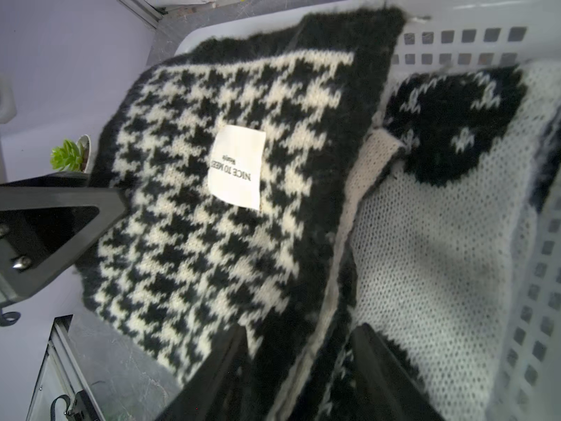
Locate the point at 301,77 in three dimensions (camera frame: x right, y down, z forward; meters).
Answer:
(0.010, -0.059, 0.110)

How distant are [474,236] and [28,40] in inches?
28.07

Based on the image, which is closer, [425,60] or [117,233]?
[425,60]

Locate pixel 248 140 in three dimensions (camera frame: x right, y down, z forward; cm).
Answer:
(-1.7, -3.6, 12.9)

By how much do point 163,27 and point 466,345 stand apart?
0.672 meters

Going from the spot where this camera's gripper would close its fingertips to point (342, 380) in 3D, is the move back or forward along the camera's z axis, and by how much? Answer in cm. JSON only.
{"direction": "forward", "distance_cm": 2.0}

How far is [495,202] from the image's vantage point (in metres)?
0.090

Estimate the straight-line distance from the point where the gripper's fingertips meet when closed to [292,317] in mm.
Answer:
9

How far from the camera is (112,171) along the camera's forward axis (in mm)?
175

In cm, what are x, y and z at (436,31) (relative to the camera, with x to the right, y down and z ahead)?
(8.6, -9.2, 12.3)

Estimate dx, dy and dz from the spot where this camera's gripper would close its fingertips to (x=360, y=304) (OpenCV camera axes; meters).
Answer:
(0.038, -0.001, 0.033)

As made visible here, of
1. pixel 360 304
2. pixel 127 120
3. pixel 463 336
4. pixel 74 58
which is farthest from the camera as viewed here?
pixel 74 58

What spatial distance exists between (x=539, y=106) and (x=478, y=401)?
0.111m

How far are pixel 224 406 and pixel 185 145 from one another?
0.132 meters

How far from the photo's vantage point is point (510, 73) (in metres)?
0.091

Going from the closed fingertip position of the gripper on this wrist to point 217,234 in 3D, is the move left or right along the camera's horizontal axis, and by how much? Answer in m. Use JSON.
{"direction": "left", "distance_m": 0.044}

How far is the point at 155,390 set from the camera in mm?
363

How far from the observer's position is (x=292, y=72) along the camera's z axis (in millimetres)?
114

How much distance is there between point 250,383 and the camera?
0.319ft

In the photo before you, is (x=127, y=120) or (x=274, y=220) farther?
(x=127, y=120)

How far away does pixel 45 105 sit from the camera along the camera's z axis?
1.621 ft

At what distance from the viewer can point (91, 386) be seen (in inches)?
18.50

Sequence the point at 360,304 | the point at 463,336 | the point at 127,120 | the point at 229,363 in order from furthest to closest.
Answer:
1. the point at 127,120
2. the point at 360,304
3. the point at 463,336
4. the point at 229,363

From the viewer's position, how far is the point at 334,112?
0.099m

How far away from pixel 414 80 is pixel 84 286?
25.3cm

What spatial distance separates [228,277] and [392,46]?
12.7 cm

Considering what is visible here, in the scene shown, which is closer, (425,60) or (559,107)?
(559,107)
